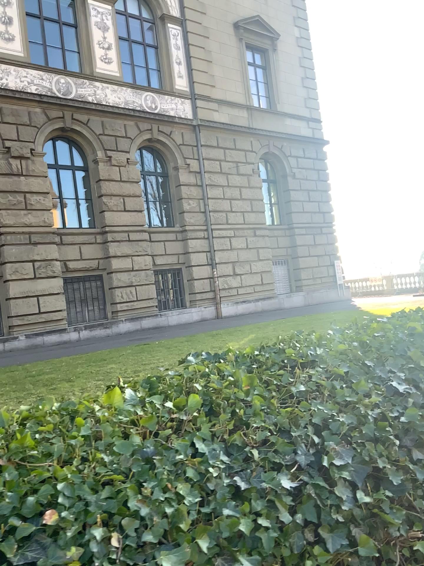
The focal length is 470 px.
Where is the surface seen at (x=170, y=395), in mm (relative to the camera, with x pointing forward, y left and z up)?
(1513, 132, -383)

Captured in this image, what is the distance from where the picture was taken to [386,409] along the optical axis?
158cm

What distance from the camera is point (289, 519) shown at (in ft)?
3.70

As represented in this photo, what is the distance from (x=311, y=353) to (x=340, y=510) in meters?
0.80

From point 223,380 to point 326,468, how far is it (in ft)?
1.52

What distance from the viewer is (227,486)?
1177mm

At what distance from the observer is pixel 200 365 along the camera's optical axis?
6.00 ft

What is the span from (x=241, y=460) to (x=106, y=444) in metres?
0.36

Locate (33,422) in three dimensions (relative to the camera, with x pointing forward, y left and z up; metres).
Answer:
(1.30, 0.49, -0.40)

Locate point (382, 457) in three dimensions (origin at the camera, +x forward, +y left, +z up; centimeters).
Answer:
(142, -52, -54)

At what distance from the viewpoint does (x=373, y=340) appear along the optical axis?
2150mm

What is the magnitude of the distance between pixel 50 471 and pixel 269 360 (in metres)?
0.96

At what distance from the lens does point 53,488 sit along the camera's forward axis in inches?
41.3

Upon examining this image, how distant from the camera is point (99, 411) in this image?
1.39 metres

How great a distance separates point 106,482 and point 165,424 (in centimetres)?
31

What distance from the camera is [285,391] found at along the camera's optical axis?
1.61 meters

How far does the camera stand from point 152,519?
1021 millimetres
